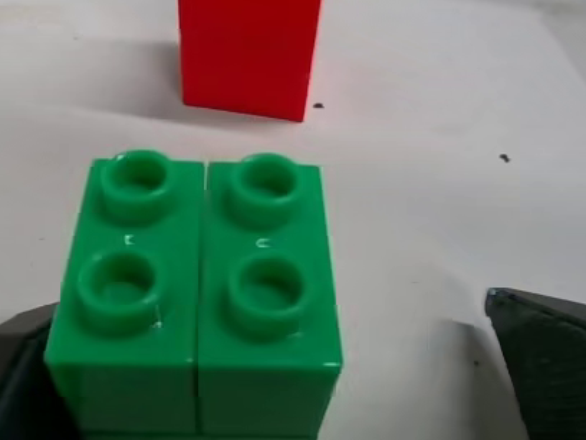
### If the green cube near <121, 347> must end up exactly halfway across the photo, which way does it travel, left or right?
Right.

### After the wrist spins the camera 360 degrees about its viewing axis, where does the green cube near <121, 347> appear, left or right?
Left.

